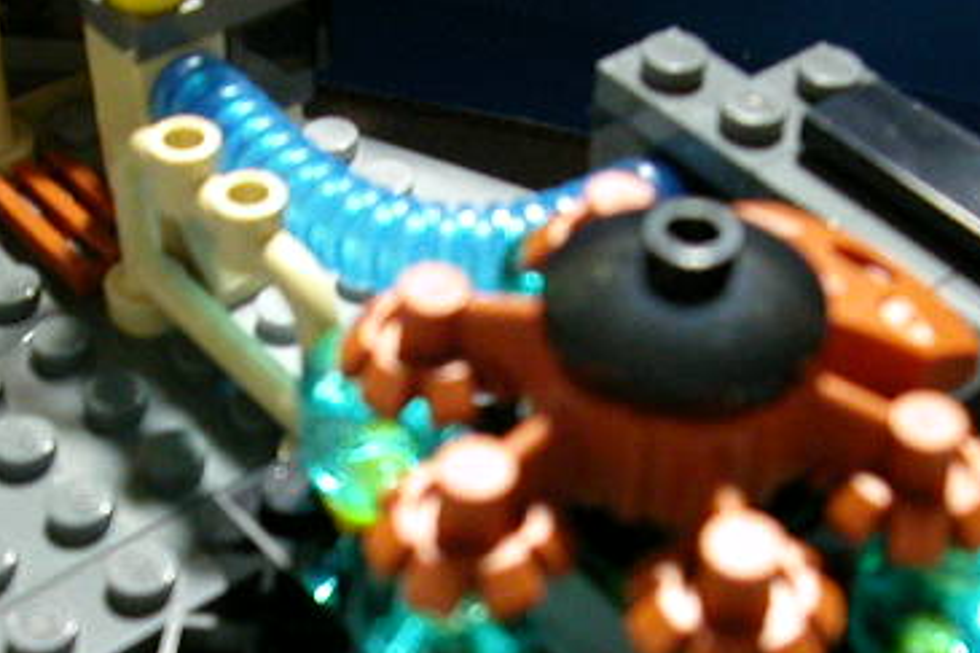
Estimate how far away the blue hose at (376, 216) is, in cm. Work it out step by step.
Edge pixels: (153, 87), (552, 217)
Real size ~ 3.0 cm
Apparent size = sqrt((552 - 153)**2 + (217 - 87)**2) = 420 px
Focal length ~ 1840 px
Distance = focal length * real size / apparent size = 1840 * 3.0 / 420 = 13.1 cm
